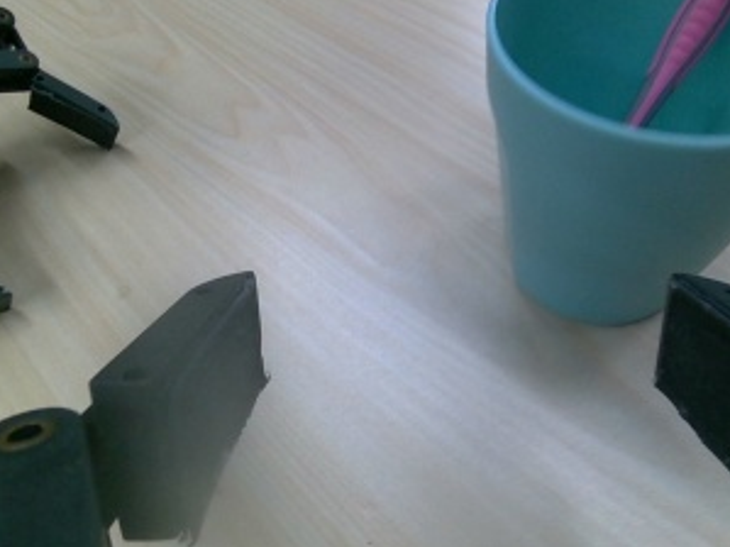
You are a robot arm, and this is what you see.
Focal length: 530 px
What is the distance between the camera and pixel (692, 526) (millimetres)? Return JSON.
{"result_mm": 149}

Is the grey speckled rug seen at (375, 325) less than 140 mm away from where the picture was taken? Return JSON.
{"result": null}

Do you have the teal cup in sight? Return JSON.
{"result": true}

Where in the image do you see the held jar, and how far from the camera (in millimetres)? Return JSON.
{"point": null, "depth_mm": null}

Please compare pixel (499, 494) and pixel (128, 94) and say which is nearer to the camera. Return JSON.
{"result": "pixel (499, 494)"}

